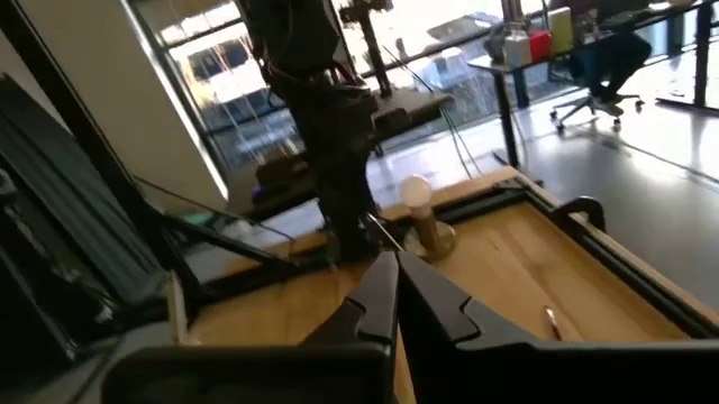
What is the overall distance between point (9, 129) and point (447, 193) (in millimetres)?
2823

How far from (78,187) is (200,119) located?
52.47 inches

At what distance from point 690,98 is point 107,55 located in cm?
462.0

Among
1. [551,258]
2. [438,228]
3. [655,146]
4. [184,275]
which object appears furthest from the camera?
[655,146]

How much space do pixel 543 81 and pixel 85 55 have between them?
4069mm

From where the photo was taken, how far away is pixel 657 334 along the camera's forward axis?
407 millimetres

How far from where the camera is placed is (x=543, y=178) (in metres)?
2.483

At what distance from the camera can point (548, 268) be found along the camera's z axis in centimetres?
55.2

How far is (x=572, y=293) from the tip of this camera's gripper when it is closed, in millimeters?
483

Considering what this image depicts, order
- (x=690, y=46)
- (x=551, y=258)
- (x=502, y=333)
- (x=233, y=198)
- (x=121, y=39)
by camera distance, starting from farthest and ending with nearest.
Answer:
(x=690, y=46) > (x=121, y=39) > (x=233, y=198) > (x=551, y=258) > (x=502, y=333)

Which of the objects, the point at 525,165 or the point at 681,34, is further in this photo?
the point at 681,34

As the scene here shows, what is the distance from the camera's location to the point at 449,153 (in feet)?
10.722

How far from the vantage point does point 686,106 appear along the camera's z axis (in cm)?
267.7

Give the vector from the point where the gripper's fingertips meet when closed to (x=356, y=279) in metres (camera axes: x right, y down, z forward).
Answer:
(-0.030, 0.128, 0.577)

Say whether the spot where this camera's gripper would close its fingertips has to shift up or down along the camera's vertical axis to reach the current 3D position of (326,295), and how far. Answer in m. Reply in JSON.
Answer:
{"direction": "down", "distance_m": 0.155}

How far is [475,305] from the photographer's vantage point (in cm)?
7.1

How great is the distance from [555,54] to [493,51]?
18.39 inches

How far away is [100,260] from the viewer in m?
2.534

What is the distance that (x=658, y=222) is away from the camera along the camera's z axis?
1.763 m

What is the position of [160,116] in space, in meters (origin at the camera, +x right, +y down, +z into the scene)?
(-1.902, -0.791, 3.326)

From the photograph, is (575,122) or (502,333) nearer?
(502,333)

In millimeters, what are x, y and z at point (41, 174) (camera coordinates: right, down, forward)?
(-2102, -177, 2323)

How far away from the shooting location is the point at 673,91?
282.9 centimetres

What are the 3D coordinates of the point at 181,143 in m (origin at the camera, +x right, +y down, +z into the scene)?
(-1.768, -0.563, 3.454)

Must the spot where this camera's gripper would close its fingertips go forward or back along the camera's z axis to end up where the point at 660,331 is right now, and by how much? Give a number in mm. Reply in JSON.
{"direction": "forward", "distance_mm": 299}

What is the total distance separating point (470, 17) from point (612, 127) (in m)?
1.570

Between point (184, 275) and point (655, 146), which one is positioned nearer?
point (184, 275)
